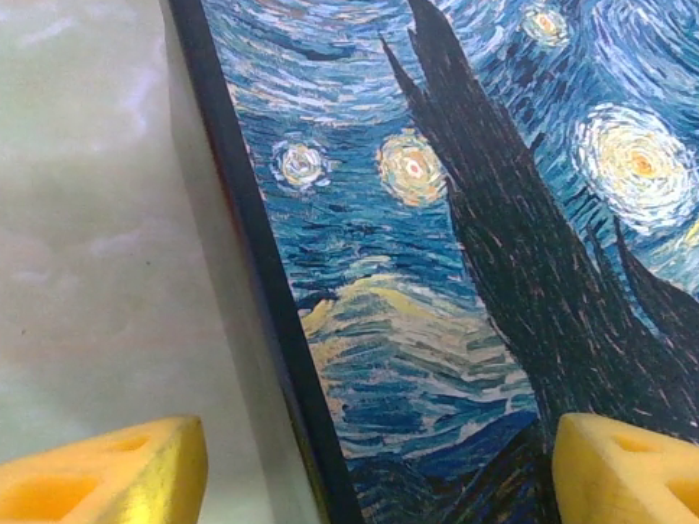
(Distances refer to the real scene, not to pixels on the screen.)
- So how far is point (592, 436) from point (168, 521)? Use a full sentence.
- A string stretched from point (592, 436) to point (168, 521) would measure 6.2 centimetres.
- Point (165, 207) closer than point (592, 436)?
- no
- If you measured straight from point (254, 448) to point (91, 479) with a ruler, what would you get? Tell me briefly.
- Straight-line distance, point (254, 448) to point (91, 479): 9.5 centimetres.
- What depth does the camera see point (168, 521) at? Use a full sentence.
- Point (168, 521) sits 8.3 centimetres from the camera.
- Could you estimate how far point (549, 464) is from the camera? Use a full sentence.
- The depth at point (549, 464) is 9.4 centimetres.
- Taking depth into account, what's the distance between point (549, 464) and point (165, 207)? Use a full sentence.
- The 3D distance between point (549, 464) and point (165, 207) comes to 13.6 centimetres.
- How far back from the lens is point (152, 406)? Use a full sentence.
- The estimated depth of point (152, 406) from the camera is 16.1 centimetres.
